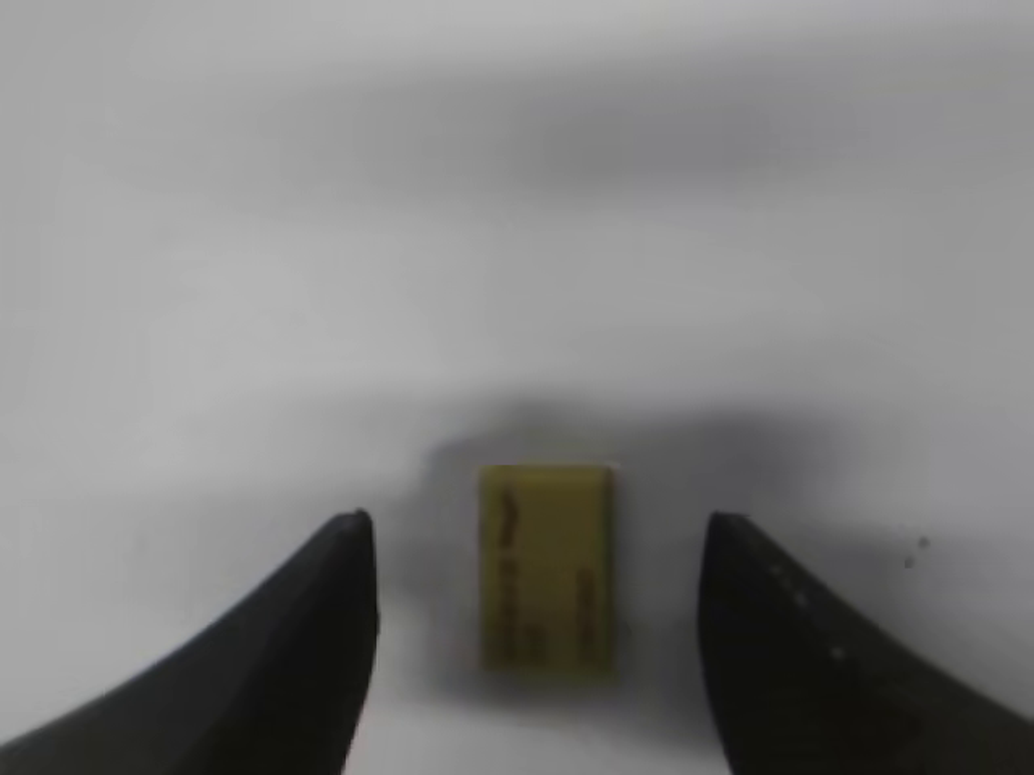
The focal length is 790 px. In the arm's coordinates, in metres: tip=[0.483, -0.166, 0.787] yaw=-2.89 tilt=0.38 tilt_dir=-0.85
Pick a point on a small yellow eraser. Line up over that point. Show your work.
Small yellow eraser: pixel (546, 564)
Spot straight below the gripper: (543, 548)
Offset right in the picture: about 0.000 m
Offset up in the picture: about -0.002 m
Picture right, in the arm's axes = (cos(yaw), sin(yaw)) = (cos(-2.89), sin(-2.89)) = (-0.969, -0.249)
Picture up, in the arm's axes = (-sin(yaw), cos(yaw)) = (0.249, -0.969)
Move = offset right * picture right + offset up * picture up = 0.000 * (-0.969, -0.249) + (-0.002) * (0.249, -0.969) = (0.000, 0.002) m
New position = tip + move = (0.483, -0.166) + (0.000, 0.002) = (0.483, -0.164) m
Distance to move = sqrt(0.000^2 + 0.002^2) = 0.002 m
Lined up before moving (within 0.02 m)? 0.002 < 0.02, so yes
